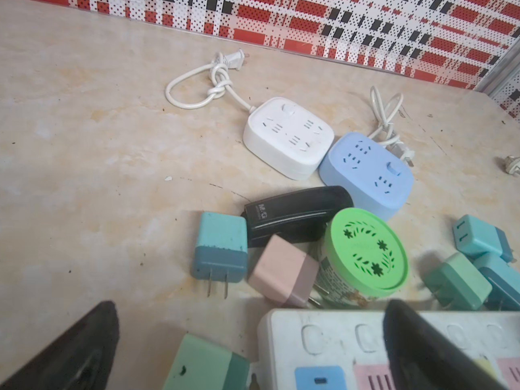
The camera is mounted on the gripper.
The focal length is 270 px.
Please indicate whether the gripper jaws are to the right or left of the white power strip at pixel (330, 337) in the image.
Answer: left
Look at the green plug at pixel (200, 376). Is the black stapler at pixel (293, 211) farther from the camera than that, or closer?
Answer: farther
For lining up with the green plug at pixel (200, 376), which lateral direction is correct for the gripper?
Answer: left
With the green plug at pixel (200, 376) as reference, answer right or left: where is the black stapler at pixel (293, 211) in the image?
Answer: right
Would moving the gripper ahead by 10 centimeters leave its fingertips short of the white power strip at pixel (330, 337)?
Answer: no
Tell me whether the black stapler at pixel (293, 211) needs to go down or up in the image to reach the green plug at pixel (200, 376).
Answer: down
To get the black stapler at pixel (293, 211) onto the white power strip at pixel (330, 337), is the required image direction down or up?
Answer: down
